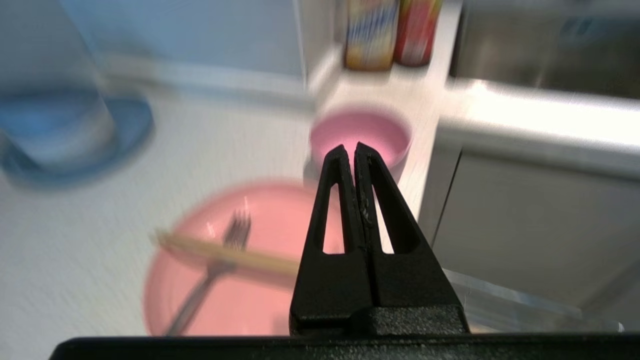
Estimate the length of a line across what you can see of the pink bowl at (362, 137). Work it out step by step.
True span ≈ 12.9 cm
Endpoints: (310, 141), (410, 135)
Apparent span = √((410 - 310)² + (141 - 135)²) = 100 px
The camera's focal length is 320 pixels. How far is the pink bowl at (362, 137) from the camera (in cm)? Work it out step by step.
Depth = focal length · true span / apparent span = 320 · 12.9 / 100 = 41.3 cm
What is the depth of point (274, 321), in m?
0.29
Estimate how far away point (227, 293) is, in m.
0.32
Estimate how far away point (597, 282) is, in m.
0.61
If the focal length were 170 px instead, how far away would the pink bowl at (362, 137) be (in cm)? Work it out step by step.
Depth = focal length · true span / apparent span = 170 · 12.9 / 100 = 21.9 cm
